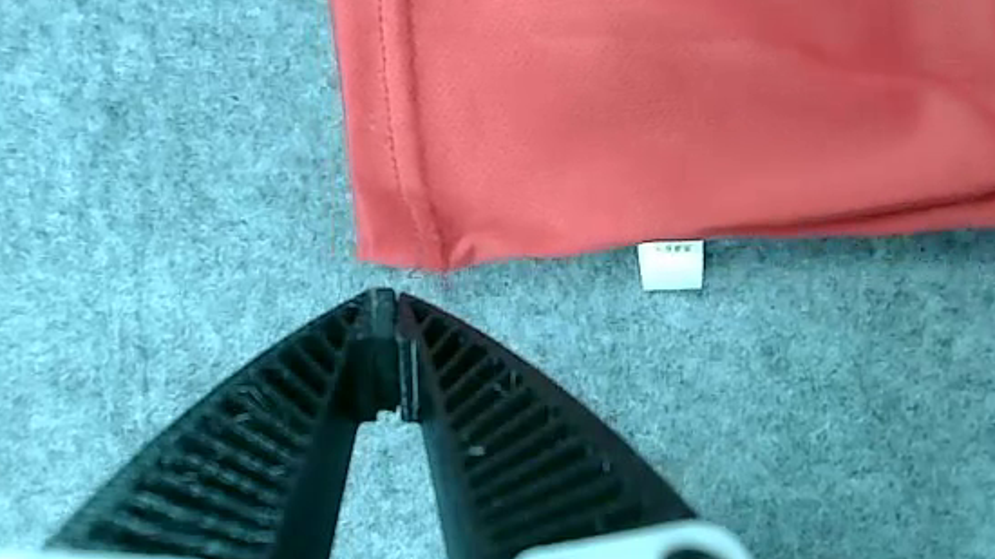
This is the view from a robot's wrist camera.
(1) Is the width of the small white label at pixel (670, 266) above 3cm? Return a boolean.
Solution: false
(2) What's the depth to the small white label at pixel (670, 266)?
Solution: 20.2cm
